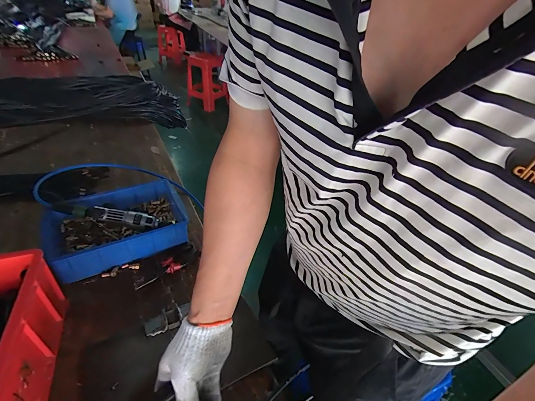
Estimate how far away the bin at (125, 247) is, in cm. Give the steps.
Opposite edges: (43, 252), (184, 205)
Real size ≈ 36.1 cm
Size in pixels = sqrt((184 - 43)^2 + (252 - 205)^2) = 149 px
Focal length ≈ 290 px
Distance from the camera = focal length * real size / size in pixels = 290 * 36.1 / 149 = 70.3 cm
